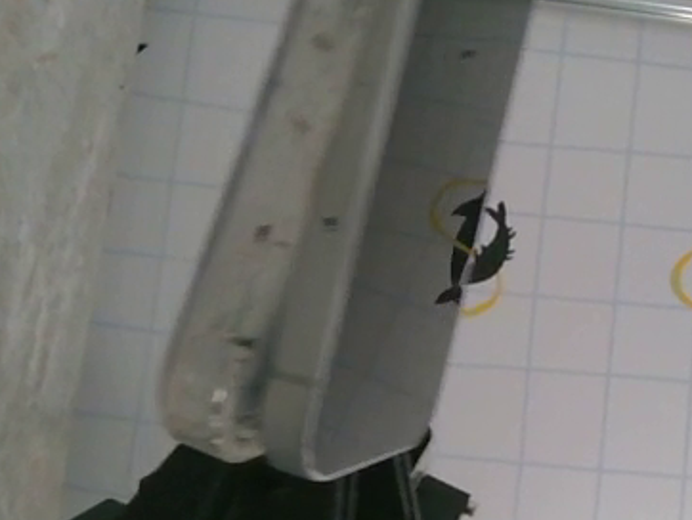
Q: the depth at the surface at (96, 176)?
A: About 61.0 cm from the camera.
Q: Distance of the surface at (297, 241) from the lens?
A: It's about 9.8 cm away.
Q: Along the viewing direction, how far away is the surface at (465, 327)?
A: 67.1 cm from the camera.
